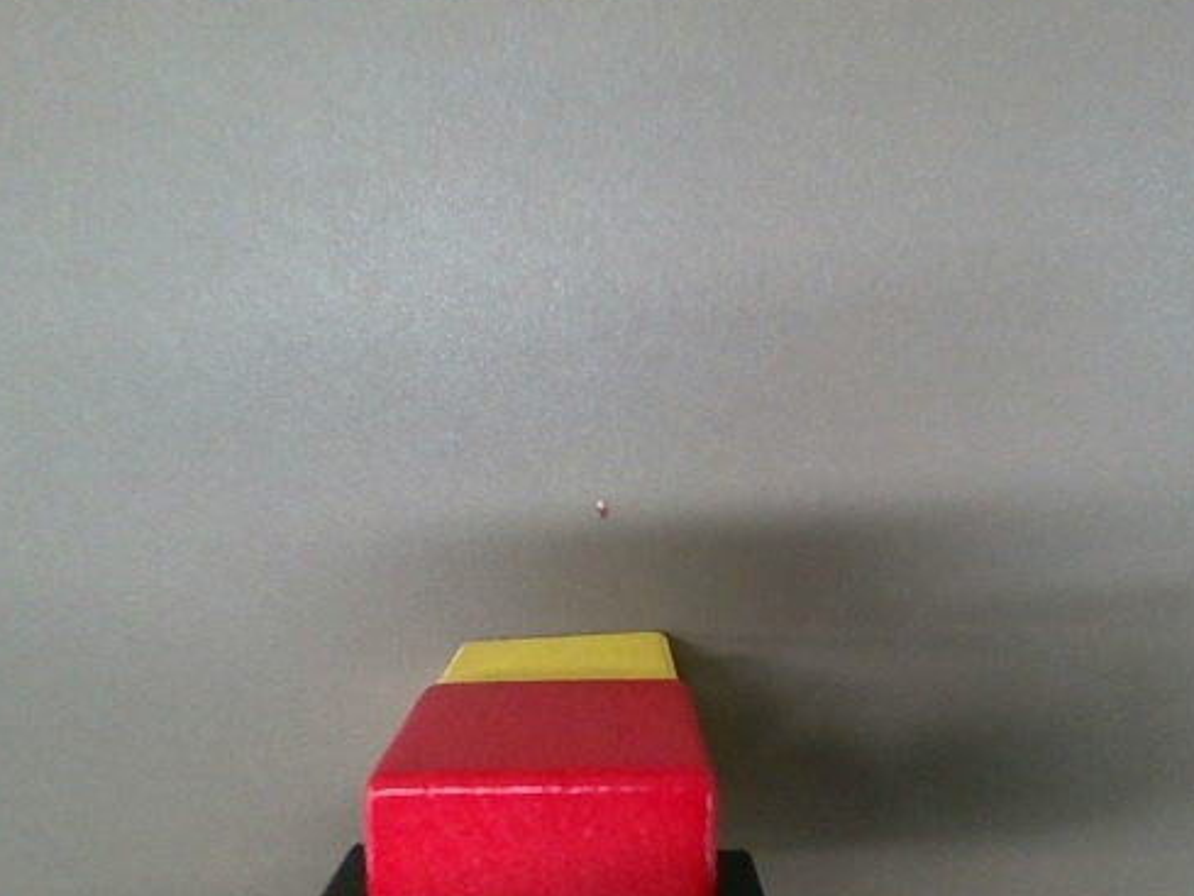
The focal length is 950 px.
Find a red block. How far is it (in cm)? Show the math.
Pixel: (538, 809)
Edges: (370, 889), (714, 882)
Apparent span = √((714 - 370)² + (889 - 882)²) = 344 px
Real span ≈ 4.9 cm
Depth = focal length · real span / apparent span = 950 · 4.9 / 344 = 13.5 cm
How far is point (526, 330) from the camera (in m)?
0.219
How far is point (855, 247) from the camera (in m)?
0.216
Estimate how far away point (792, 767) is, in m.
0.233
